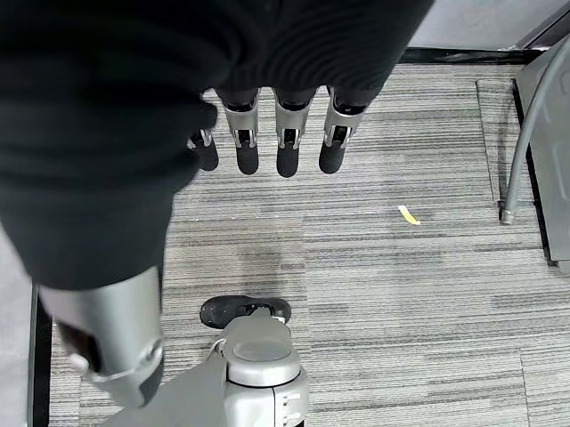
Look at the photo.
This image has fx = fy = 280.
(1) Please determine whether the spot at column 290, row 192 is closer to the camera than the spot at column 119, row 278.
Solution: nope
(2) Camera distance of the spot at column 75, row 321 (centimetres)? Leave out the unit.
Solution: 6.6
(3) i need the depth for the spot at column 339, row 370
(Unit: centimetres) Leave out the unit.
Solution: 62.0
(4) What distance is the spot at column 79, row 378 from the camera at (centimetres)? Leave out the unit.
Solution: 59.9
(5) how far away is the spot at column 325, row 278 from the camera in this shot
(Unit: centimetres) Leave out the unit.
Solution: 65.2
